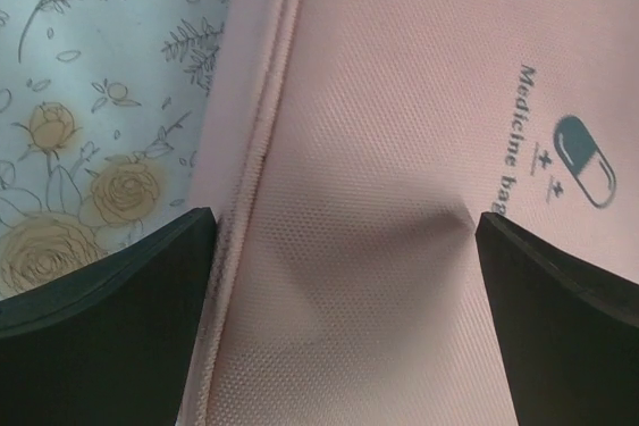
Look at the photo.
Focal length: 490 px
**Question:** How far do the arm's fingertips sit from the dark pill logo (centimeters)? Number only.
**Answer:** 9.5

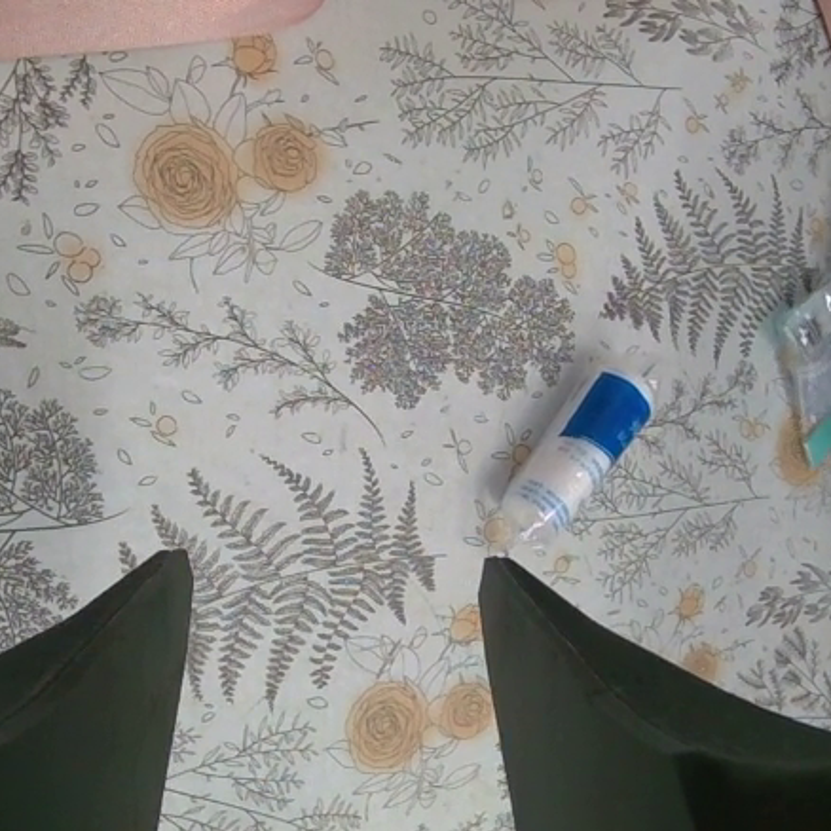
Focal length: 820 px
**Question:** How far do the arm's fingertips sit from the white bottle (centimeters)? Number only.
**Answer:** 24.0

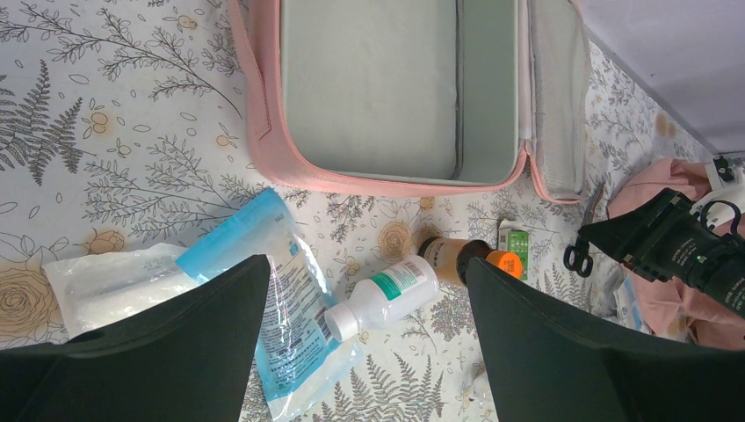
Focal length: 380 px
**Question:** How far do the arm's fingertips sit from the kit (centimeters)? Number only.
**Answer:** 26.5

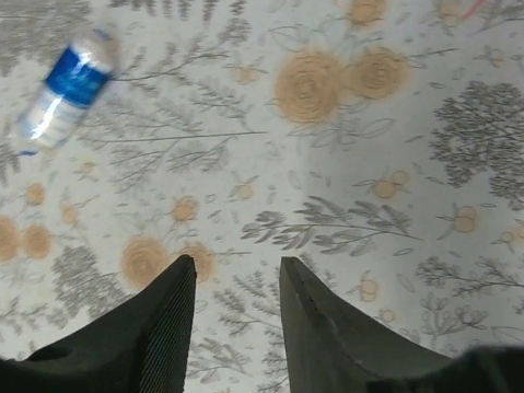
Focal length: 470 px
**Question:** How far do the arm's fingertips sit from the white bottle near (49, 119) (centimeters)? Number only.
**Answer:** 24.8

